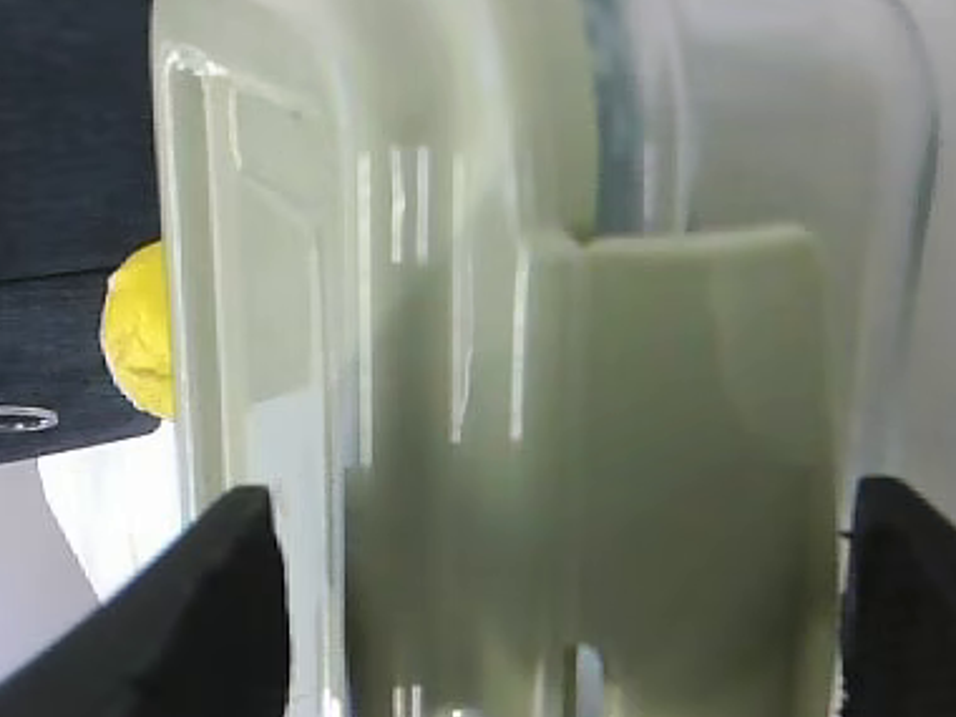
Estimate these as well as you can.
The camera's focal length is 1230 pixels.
fingertips → the yellow lemon ... 19.8 cm
